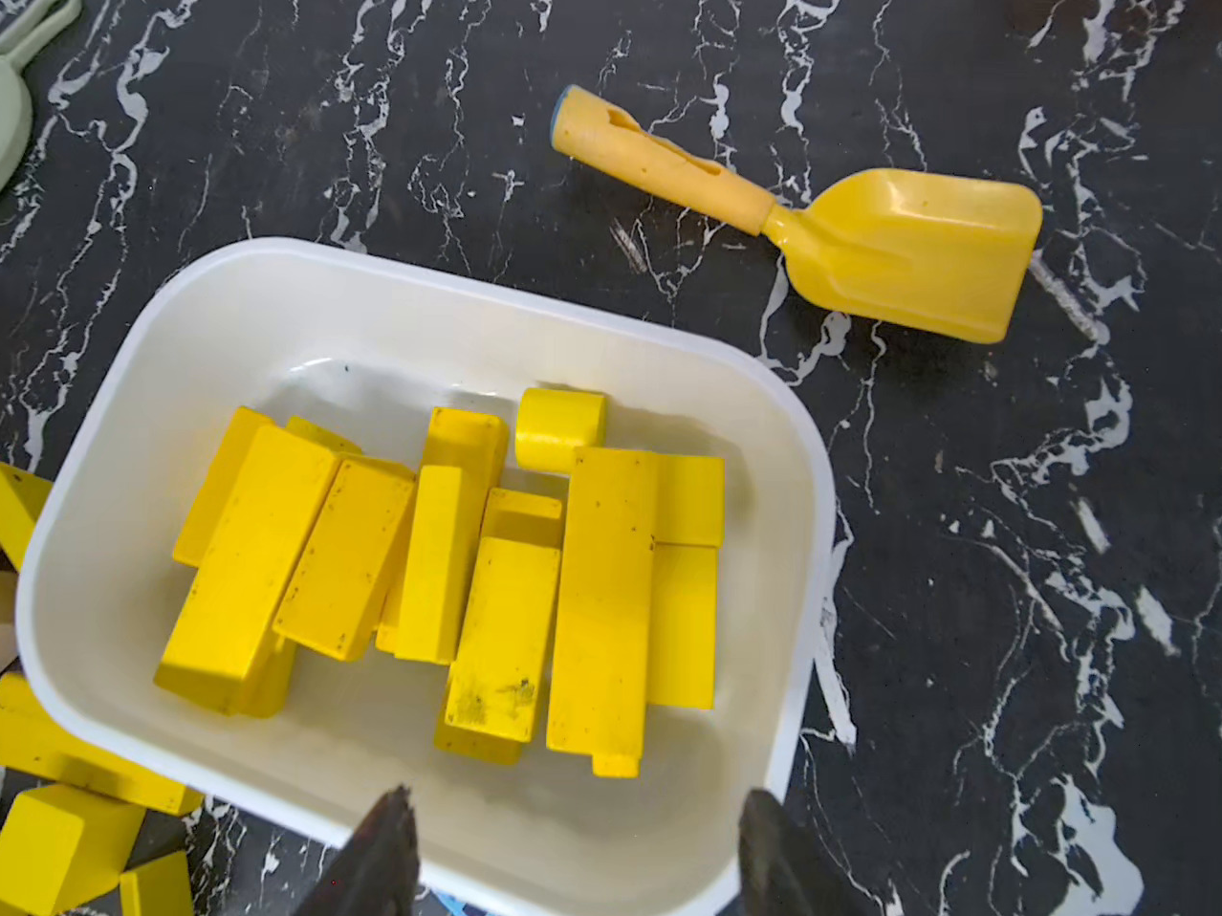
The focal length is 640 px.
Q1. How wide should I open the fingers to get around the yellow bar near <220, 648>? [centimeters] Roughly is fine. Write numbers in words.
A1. three centimetres

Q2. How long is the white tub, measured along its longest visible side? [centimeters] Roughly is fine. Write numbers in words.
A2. twenty-four centimetres

